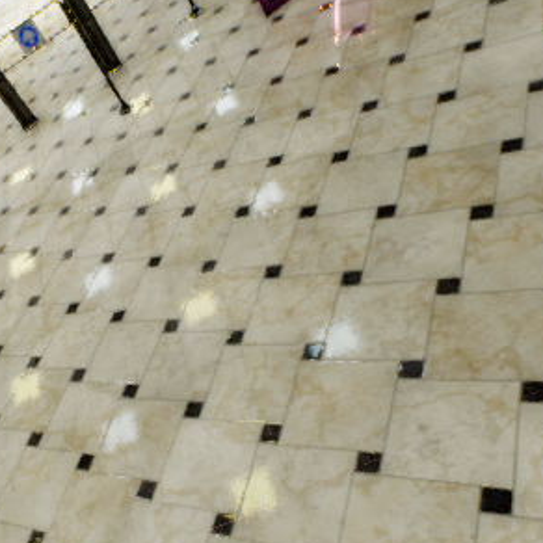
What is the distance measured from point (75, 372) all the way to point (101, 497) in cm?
91

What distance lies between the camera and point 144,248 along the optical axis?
389 centimetres

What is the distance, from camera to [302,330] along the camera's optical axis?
9.50ft

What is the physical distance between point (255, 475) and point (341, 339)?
0.74 m

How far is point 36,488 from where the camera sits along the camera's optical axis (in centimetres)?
277

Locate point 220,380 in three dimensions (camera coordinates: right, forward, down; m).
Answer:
(-0.26, 2.85, 0.54)

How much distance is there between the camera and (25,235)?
15.4 feet

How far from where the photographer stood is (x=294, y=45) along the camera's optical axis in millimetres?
4941

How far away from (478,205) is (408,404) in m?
1.09

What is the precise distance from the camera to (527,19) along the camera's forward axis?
3.93 m

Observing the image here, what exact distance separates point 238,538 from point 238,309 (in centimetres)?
124

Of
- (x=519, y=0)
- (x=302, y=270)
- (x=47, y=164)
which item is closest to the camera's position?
(x=302, y=270)

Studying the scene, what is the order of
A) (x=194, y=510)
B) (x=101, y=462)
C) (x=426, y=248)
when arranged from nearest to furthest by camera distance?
(x=194, y=510) < (x=101, y=462) < (x=426, y=248)

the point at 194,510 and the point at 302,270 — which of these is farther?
the point at 302,270

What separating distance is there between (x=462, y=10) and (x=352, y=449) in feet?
10.1

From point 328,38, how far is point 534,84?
5.74 feet

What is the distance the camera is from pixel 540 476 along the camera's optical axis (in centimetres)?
208

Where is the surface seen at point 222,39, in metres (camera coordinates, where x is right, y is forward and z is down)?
(-0.50, 5.61, -1.99)

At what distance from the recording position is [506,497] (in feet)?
6.77

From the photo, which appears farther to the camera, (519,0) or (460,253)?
(519,0)

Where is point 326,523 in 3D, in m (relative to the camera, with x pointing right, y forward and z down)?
(0.20, 2.18, 0.94)

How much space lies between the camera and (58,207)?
4782mm

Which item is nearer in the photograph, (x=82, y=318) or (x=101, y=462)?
(x=101, y=462)
